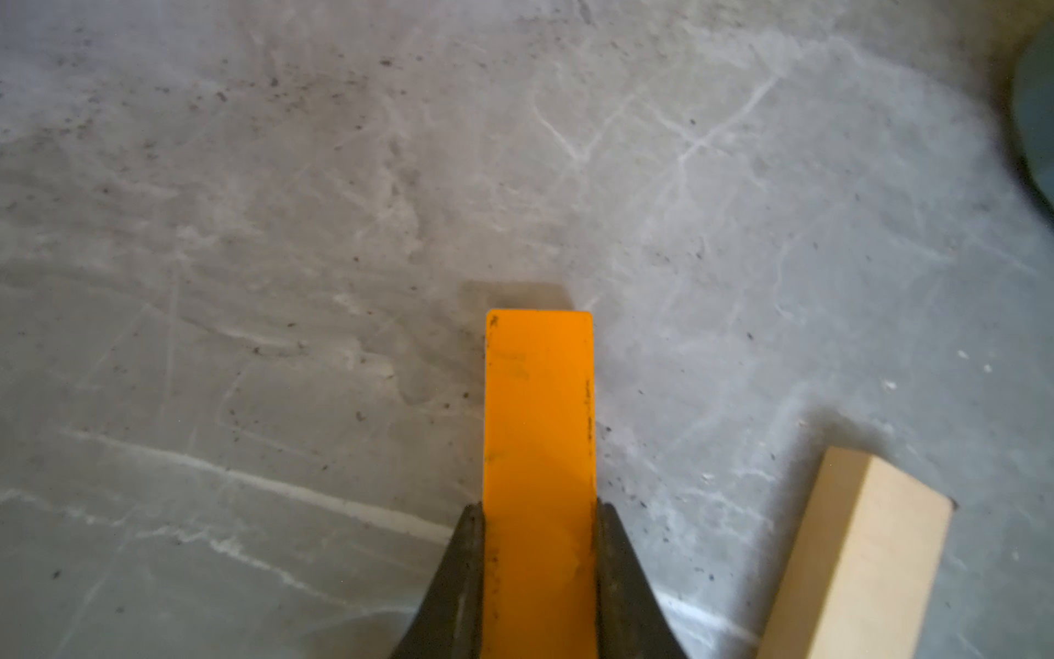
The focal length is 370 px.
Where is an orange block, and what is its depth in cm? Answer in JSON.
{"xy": [539, 445], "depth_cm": 8.7}
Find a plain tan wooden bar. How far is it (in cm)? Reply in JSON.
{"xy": [865, 554], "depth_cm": 9.0}
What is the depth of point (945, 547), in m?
0.102
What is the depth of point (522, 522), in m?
0.085
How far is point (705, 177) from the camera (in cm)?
11.5
